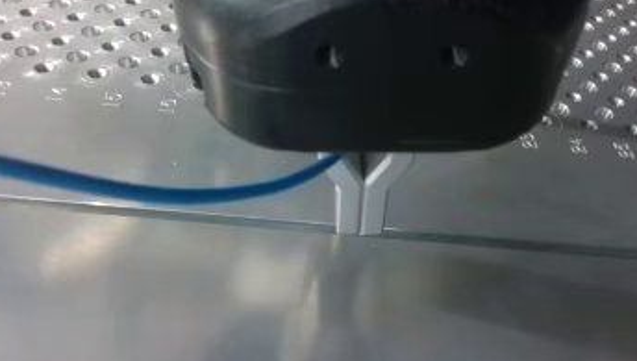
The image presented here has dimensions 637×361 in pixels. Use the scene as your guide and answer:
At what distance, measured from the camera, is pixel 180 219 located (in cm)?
17.2

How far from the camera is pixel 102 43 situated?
235mm

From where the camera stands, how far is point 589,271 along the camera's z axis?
0.177m

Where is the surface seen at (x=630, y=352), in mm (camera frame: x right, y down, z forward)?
(87, 48, 157)

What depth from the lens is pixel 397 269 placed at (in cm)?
16.8

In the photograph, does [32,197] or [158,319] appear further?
[32,197]

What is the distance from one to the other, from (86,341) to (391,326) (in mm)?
79

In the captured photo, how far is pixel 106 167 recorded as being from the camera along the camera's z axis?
0.603 ft

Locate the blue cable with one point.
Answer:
(104, 182)

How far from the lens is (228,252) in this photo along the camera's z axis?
6.48 inches

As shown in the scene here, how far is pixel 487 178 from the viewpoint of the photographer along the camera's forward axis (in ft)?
0.668

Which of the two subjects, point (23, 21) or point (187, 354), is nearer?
point (187, 354)

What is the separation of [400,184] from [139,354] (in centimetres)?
10.2

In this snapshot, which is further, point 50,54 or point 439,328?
point 50,54

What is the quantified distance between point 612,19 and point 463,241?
209mm

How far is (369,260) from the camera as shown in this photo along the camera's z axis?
0.169m

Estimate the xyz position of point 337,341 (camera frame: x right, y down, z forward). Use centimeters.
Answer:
(0.5, 4.3, 14.8)

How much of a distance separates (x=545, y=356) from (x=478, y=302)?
0.022m
